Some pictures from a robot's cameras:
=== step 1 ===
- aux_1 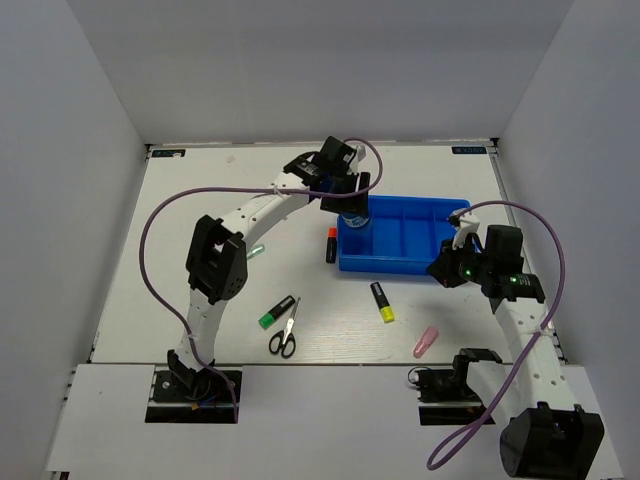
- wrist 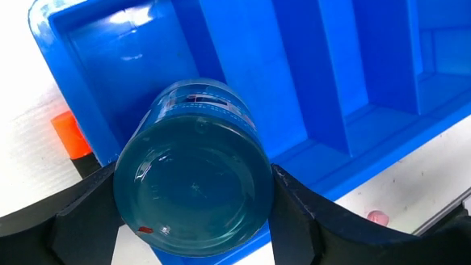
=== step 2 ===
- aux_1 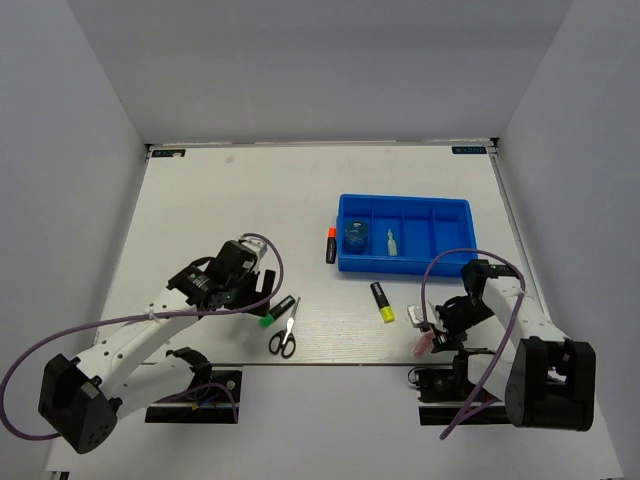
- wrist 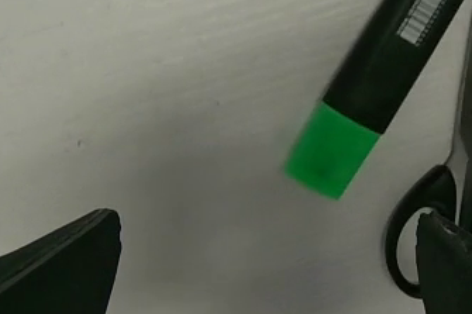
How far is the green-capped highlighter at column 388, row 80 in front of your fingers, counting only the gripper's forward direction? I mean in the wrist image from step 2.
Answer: 0.068 metres or so.
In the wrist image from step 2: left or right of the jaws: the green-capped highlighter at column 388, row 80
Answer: Right, as far as I can tell.
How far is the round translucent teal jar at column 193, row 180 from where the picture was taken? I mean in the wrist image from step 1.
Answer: Roughly 0.120 metres from the viewpoint.
